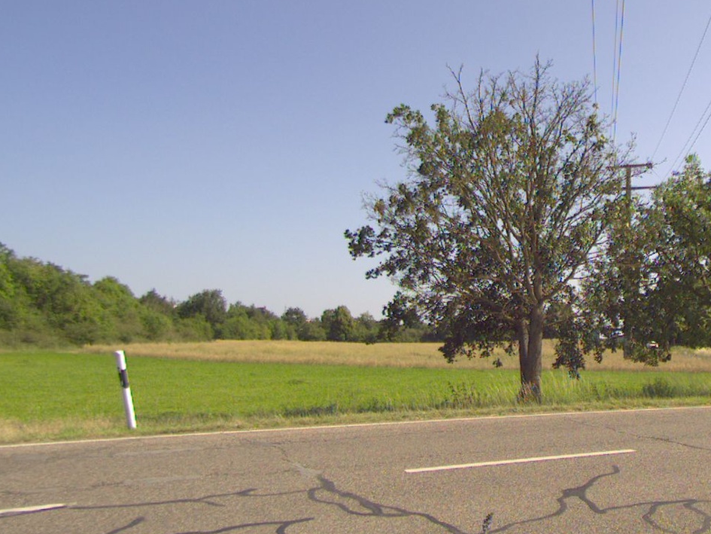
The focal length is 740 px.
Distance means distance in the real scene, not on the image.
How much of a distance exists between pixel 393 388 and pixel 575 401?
43.4 feet

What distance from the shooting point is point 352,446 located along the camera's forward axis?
8358mm

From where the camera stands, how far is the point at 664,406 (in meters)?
12.0

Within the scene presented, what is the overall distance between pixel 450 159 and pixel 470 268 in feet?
7.79

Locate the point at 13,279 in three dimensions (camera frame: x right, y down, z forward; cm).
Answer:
(-3357, 143, 8098)

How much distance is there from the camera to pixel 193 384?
26.9 metres

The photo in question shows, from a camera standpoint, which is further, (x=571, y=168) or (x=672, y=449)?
(x=571, y=168)

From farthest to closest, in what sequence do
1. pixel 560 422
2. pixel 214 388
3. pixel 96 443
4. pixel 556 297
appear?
pixel 214 388 > pixel 556 297 > pixel 560 422 > pixel 96 443

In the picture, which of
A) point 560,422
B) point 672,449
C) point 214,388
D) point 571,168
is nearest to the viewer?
point 672,449

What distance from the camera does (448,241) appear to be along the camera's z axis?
16.0 meters

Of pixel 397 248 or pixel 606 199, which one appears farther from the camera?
pixel 397 248

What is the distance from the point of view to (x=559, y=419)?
34.5ft

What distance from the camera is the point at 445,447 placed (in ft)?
27.2

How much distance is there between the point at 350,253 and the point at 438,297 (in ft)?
7.35

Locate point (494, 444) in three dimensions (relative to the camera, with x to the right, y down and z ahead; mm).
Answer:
(1646, 2018, 8544)

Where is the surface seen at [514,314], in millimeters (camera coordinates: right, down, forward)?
(3502, 989, 15952)

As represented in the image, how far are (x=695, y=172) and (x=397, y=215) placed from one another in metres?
7.56

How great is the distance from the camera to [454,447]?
8.28 metres

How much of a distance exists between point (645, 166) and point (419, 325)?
5267 millimetres

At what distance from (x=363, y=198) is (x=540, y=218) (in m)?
3.73

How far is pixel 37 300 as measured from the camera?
83553 mm

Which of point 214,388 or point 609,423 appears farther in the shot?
point 214,388

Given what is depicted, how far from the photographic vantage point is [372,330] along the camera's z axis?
1555 cm
